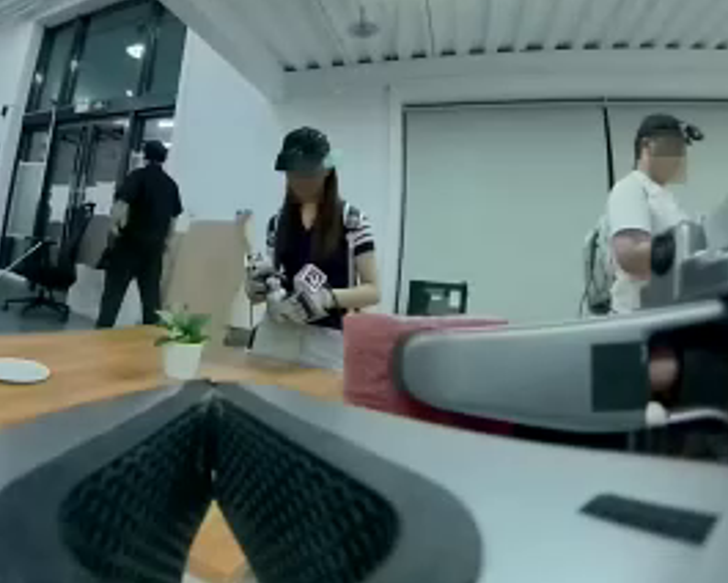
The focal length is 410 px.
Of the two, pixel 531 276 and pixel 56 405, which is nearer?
pixel 56 405

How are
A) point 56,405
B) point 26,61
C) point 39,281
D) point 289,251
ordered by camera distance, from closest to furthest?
point 56,405, point 289,251, point 39,281, point 26,61

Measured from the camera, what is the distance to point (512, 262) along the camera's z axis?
3.587 meters

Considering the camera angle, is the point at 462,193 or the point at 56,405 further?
the point at 462,193

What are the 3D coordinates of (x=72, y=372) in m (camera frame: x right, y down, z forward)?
(-0.674, 0.237, 0.862)

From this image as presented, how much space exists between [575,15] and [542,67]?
606 mm

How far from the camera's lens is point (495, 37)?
3.048 metres

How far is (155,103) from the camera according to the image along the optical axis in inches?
163.27

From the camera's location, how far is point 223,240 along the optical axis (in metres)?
3.779

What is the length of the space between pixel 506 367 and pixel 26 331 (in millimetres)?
3659

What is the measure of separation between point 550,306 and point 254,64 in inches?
122.11

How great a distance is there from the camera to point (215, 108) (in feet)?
12.442

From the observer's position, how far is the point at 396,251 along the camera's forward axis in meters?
3.622

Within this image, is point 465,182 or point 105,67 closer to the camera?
point 465,182

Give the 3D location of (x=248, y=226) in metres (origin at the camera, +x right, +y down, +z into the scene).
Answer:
(-1.047, -0.579, 3.761)

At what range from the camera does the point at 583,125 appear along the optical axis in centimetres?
342.4

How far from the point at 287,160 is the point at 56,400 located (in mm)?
1043

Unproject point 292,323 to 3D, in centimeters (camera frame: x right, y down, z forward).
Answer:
(-24.3, 11.5, 148.5)

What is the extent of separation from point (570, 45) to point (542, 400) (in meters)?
3.989

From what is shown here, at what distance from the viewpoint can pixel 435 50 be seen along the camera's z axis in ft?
10.759

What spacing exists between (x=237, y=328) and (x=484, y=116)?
286.6cm

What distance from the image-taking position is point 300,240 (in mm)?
1501

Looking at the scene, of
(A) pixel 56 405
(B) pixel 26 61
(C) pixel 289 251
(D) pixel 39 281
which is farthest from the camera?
(B) pixel 26 61
